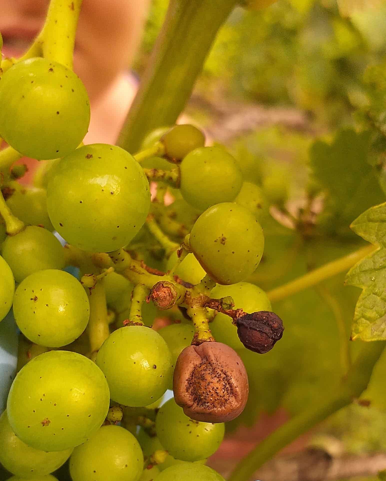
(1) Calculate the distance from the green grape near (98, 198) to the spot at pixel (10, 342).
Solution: 3.3 cm
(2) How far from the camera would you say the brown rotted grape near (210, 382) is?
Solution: 11.0 cm
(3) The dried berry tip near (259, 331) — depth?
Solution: 11.2 cm
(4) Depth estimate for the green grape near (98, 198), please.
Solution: 11.3 cm
